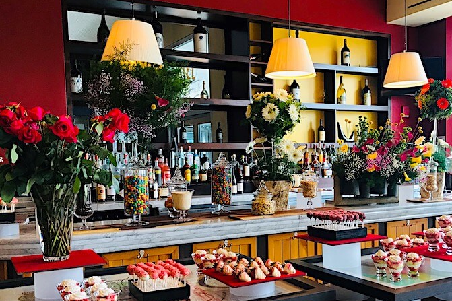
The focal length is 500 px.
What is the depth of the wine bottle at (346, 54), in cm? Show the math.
Edges: (345, 38), (345, 65)
True size ≈ 38.6 cm
Apparent size = 65 − 38 = 27 px
Depth = focal length × true size / apparent size = 500 × 38.6 / 27 = 714.8 cm
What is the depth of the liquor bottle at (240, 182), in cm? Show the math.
Edges: (240, 172), (241, 193)
True size ≈ 23.3 cm
Apparent size = √((241 − 240)² + (193 − 172)²) = 21 px
Depth = focal length × true size / apparent size = 500 × 23.3 / 21 = 554.8 cm
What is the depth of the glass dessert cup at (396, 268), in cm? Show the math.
Edges: (395, 255), (395, 282)
True size ≈ 11.9 cm
Apparent size = 282 − 255 = 27 px
Depth = focal length × true size / apparent size = 500 × 11.9 / 27 = 220.4 cm
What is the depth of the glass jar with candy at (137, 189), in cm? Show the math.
Edges: (135, 160), (136, 226)
True size ≈ 41.4 cm
Apparent size = √((136 − 135)² + (226 − 160)²) = 66 px
Depth = focal length × true size / apparent size = 500 × 41.4 / 66 = 313.6 cm
